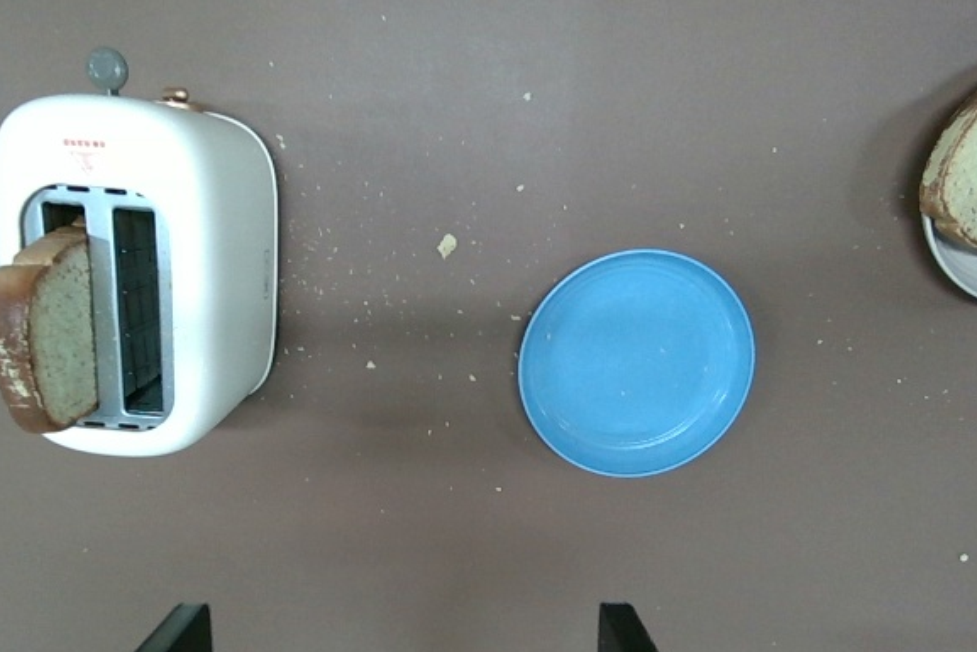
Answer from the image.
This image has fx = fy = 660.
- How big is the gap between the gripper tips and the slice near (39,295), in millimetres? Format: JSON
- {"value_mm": 289}
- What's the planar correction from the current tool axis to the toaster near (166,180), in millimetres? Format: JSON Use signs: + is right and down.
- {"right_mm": -153, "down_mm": -152}
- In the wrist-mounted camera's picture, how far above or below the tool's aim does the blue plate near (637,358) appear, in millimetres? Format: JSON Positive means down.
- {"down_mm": -37}
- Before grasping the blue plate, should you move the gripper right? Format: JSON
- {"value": true}
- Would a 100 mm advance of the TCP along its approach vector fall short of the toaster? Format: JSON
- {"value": true}
